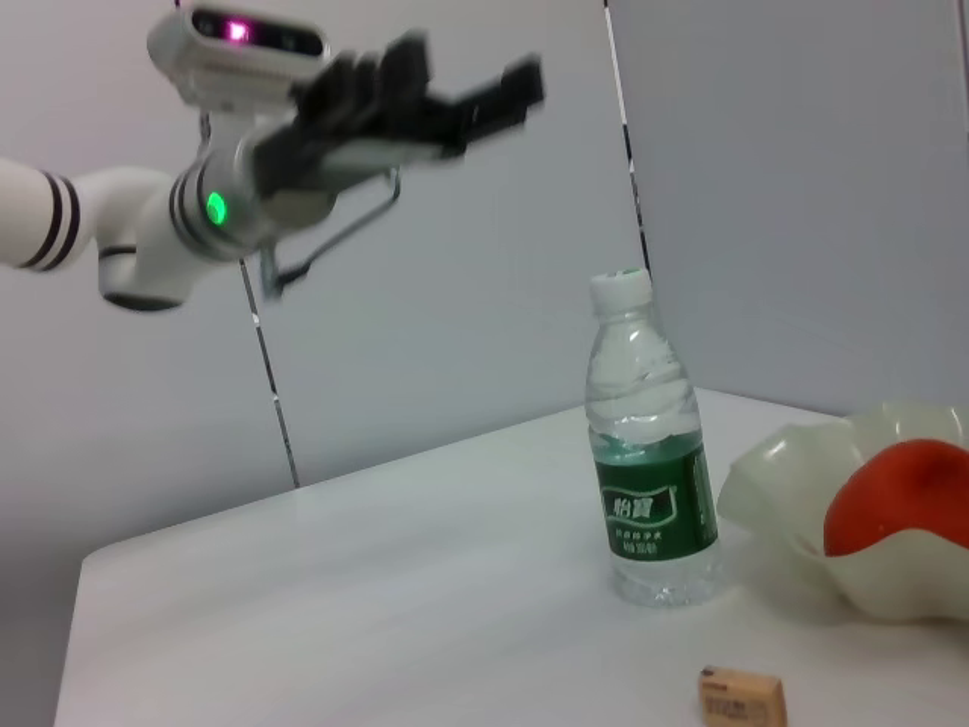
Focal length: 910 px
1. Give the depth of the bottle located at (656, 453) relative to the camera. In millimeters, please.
475 mm
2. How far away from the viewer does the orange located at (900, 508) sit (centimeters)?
43.3 cm
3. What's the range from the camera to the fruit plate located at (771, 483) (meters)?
0.536 m
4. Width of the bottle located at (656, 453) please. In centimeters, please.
5.9 cm
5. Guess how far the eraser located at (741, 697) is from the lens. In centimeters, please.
36.9 cm
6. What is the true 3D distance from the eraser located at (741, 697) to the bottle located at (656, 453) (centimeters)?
13.8 cm
